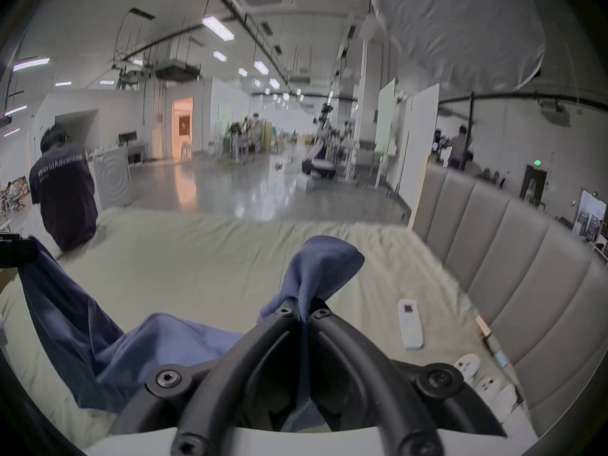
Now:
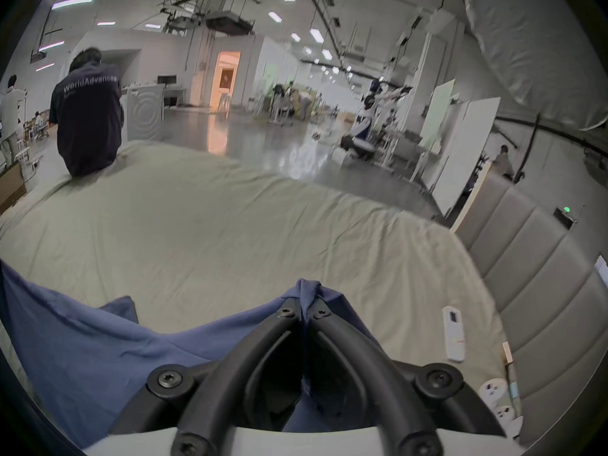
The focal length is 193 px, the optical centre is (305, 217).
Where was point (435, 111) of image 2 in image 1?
[384, 114]
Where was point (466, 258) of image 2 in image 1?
[423, 250]
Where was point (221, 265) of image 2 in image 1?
[198, 306]
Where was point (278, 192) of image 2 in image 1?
[238, 236]
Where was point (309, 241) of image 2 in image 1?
[265, 273]
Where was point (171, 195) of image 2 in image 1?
[150, 257]
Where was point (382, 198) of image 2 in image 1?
[350, 211]
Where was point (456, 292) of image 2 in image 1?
[411, 285]
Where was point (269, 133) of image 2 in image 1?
[234, 173]
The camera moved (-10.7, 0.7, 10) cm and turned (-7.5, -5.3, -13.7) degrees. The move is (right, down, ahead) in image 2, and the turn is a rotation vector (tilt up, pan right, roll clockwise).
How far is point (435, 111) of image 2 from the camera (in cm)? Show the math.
In image 1: (384, 114)
Lens distortion: too large to triangulate
Depth by eye ≈ 284.0 cm
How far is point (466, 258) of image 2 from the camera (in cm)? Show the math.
In image 1: (423, 250)
Lens distortion: too large to triangulate
Depth by eye ≈ 56.9 cm
